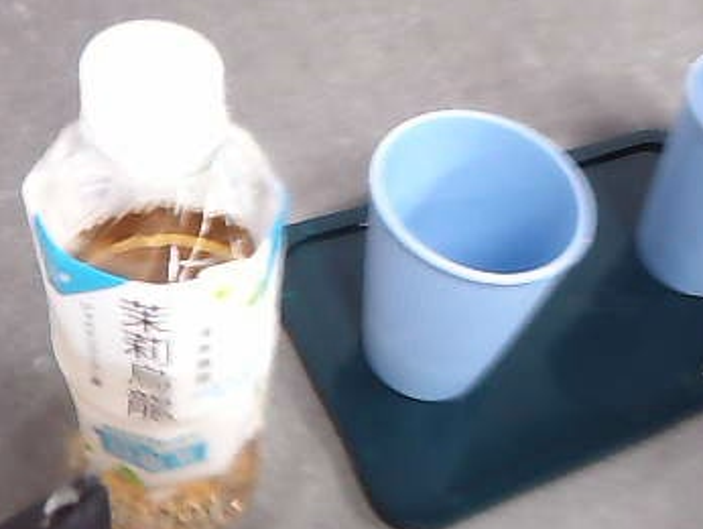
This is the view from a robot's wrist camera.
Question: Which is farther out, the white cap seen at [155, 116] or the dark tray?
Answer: the dark tray

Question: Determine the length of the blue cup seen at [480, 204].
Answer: roughly 117 mm

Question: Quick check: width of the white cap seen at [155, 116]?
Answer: roughly 30 mm

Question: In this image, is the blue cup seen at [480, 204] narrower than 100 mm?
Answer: yes

